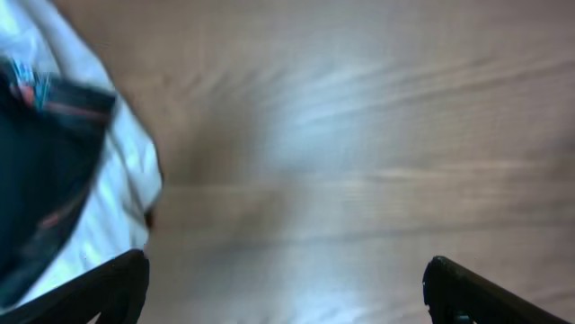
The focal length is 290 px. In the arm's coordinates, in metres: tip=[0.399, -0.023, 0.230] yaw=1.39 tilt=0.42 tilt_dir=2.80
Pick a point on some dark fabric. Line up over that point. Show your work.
Dark fabric: pixel (55, 112)
Where the gripper would land: (272, 183)
Gap right in the picture: about -0.161 m
Gap up in the picture: about 0.064 m
Picture right, in the arm's axes = (cos(yaw), sin(yaw)) = (cos(1.39), sin(1.39)) = (0.180, 0.984)
Picture up, in the arm's axes = (-sin(yaw), cos(yaw)) = (-0.984, 0.180)
Move = gap right * picture right + gap up * picture up = -0.161 * (0.180, 0.984) + 0.064 * (-0.984, 0.180) = (-0.092, -0.147) m
New position = tip + move = (0.399, -0.023) + (-0.092, -0.147) = (0.307, -0.170) m
Distance to move = sqrt((-0.092)^2 + (-0.147)^2) = 0.173 m
Lined up before moving (within 0.02 m)? 0.173 >= 0.02, so no
